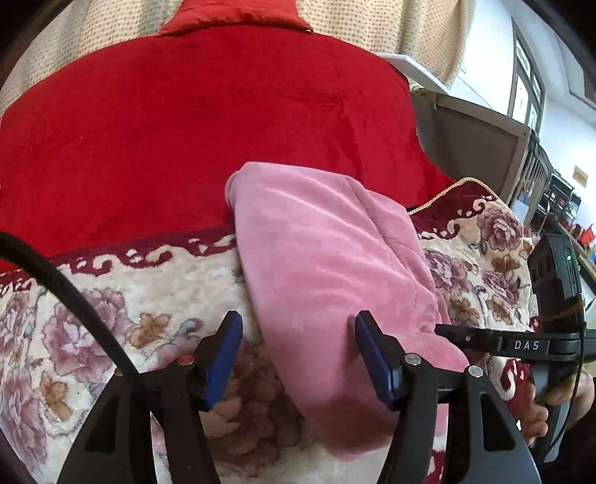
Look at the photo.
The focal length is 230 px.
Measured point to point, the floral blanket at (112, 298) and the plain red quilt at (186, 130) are 32.4 centimeters apart.
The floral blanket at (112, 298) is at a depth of 20.9 centimeters.
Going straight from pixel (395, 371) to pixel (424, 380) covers 1.1 centimeters.
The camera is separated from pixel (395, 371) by 6.8 centimeters.
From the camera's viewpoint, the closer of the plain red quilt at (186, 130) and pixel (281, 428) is pixel (281, 428).
